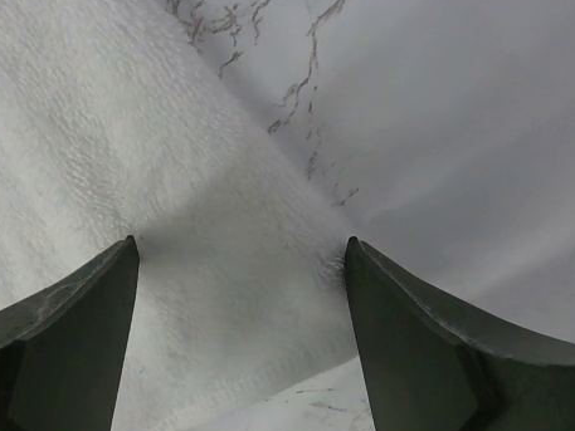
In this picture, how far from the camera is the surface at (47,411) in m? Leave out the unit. 0.083
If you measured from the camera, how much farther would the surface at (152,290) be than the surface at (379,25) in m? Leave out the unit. 0.038
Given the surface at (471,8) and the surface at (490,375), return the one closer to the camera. surface at (490,375)
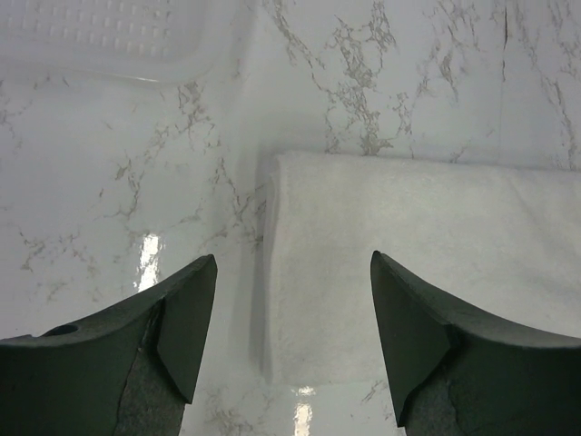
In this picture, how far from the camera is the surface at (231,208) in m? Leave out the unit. 0.308
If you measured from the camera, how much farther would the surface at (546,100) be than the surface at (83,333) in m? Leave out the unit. 0.327
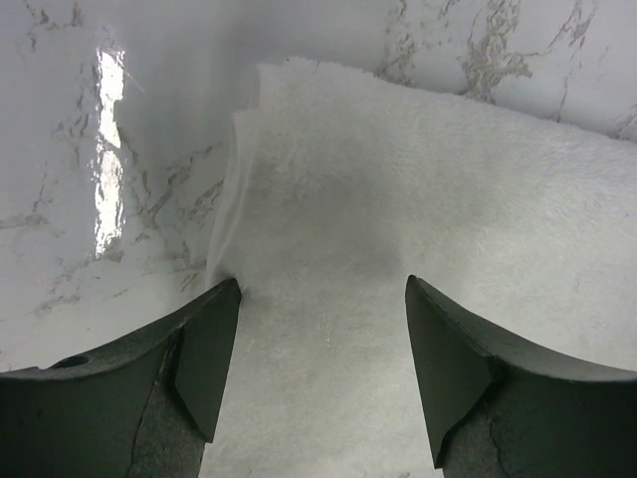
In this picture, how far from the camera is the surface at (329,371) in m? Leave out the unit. 0.180
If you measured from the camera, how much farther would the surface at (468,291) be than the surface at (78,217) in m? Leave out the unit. 0.039
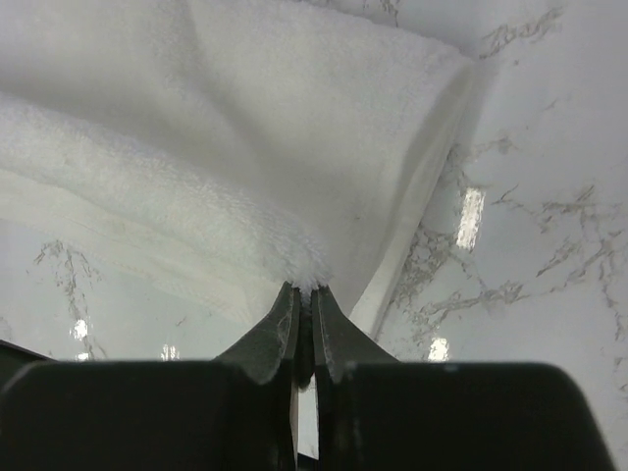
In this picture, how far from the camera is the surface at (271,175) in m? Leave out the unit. 0.227
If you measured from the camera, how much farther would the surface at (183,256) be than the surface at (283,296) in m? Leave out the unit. 0.151
